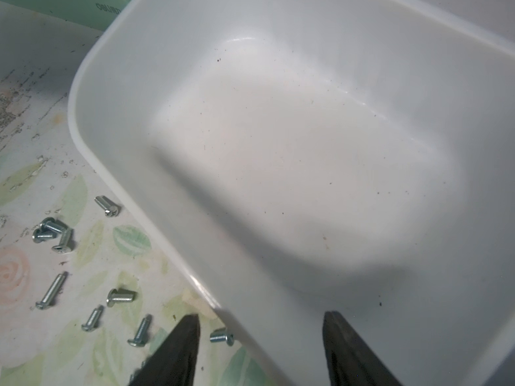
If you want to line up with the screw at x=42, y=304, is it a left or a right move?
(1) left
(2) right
1

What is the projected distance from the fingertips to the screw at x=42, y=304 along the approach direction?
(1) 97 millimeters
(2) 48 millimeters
2

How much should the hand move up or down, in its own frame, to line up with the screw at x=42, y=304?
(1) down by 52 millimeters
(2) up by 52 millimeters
1

